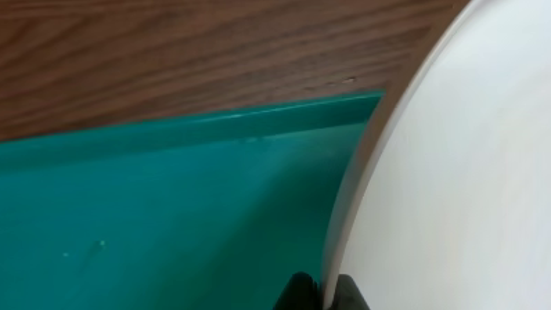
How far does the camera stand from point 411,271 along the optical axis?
0.331 ft

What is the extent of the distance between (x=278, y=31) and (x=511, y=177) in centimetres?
22.4

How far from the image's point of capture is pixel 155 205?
27.4 cm

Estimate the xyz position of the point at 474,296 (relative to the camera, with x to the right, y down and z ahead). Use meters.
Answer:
(0.049, 0.035, 0.107)

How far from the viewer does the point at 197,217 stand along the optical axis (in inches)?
10.77

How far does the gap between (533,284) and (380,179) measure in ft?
0.181

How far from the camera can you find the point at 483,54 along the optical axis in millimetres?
89

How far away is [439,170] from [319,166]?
18.8 cm

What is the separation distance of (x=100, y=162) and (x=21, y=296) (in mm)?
82

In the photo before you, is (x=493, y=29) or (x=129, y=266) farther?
(x=129, y=266)

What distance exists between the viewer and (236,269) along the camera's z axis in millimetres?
270

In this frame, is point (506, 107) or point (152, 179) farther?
point (152, 179)

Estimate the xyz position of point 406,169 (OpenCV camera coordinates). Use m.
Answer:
(0.028, 0.003, 0.093)

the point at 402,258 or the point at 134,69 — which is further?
the point at 134,69

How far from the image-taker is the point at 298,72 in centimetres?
29.5

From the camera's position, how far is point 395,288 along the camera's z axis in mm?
101

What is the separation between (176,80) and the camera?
290mm

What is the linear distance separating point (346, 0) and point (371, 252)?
0.246 meters

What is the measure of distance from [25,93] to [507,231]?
0.278m

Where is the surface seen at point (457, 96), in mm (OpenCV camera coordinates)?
(38, -12, 91)

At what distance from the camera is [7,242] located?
266 mm
